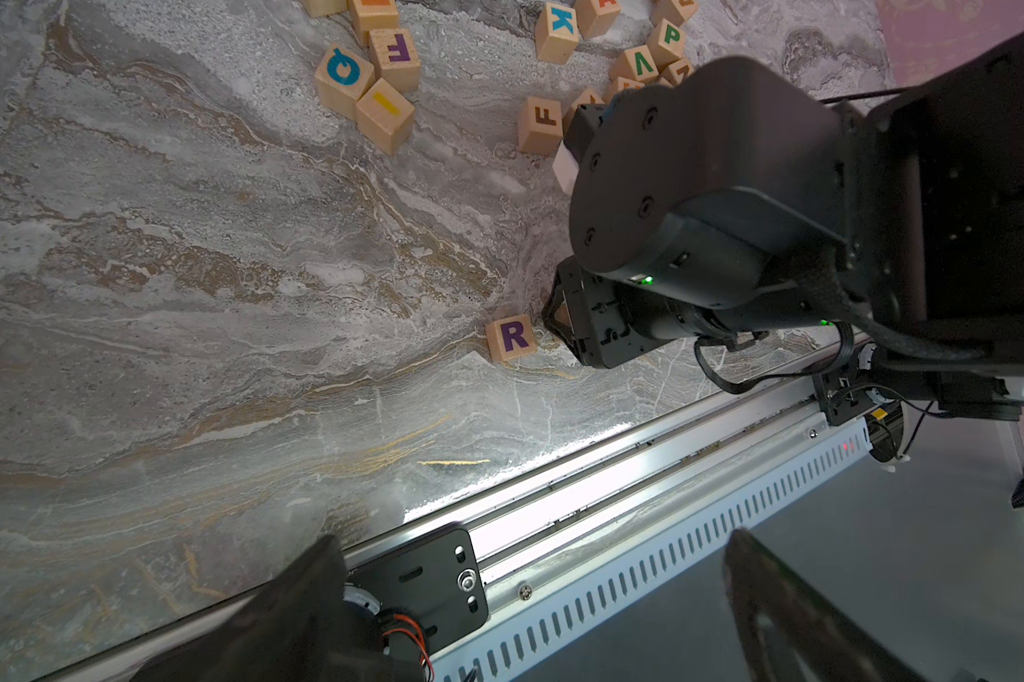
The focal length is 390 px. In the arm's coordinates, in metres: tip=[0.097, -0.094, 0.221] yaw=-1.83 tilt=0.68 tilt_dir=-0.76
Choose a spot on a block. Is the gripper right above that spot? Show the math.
Block: at (385, 111)
Spot straight below the gripper: (433, 436)
Gap right in the image ≈ -0.043 m
Gap up in the image ≈ 0.218 m
Image right, in the arm's axes = (cos(yaw), sin(yaw)) = (cos(-1.83), sin(-1.83)) = (-0.256, -0.967)
Image up, in the arm's axes = (-sin(yaw), cos(yaw)) = (0.967, -0.256)
Move = gap right × image right + gap up × image up = -0.043 × (-0.256, -0.967) + 0.218 × (0.967, -0.256) = (0.222, -0.014) m
Goal = tip + move = (0.097, -0.094) + (0.222, -0.014) = (0.319, -0.108) m
Length of the move = √(0.222² + (-0.014)²) = 0.222 m
Lined up (within 0.02 m)? 0.222 ≥ 0.02, so no
